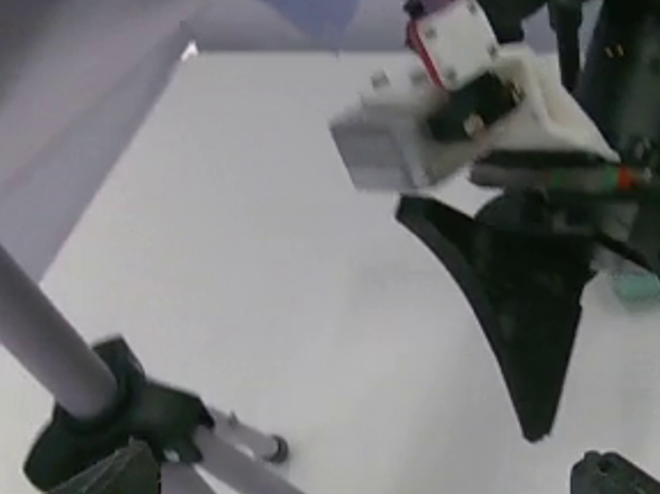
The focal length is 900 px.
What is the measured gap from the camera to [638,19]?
31.5 cm

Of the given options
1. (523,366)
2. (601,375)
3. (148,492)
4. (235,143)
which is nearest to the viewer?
(148,492)

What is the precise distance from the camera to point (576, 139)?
28.4cm

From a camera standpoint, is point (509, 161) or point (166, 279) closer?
point (509, 161)

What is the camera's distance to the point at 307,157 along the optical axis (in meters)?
0.831

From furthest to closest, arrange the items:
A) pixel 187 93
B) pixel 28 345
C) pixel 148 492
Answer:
pixel 187 93 → pixel 28 345 → pixel 148 492

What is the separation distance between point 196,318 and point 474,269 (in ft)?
1.388

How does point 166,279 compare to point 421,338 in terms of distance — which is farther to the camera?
point 166,279

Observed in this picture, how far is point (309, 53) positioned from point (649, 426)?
539 mm

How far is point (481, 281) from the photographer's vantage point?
0.351m

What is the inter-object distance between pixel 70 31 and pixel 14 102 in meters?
0.020

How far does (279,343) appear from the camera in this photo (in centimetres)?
69.3

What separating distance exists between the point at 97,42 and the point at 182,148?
2.313 ft

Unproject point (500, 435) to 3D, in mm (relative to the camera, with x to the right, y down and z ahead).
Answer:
(113, 125, 581)

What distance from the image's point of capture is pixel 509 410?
0.593 meters

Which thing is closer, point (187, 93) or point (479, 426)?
point (479, 426)

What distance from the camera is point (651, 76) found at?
308mm

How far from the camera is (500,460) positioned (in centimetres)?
56.9

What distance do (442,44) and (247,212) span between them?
1.818 feet

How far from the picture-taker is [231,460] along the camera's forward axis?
0.315 meters

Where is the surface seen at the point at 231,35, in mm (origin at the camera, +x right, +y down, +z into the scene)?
(-101, -218, 990)

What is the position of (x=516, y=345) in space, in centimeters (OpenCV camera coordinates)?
(7.7, 4.1, 36.4)

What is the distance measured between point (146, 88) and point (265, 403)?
0.424 metres
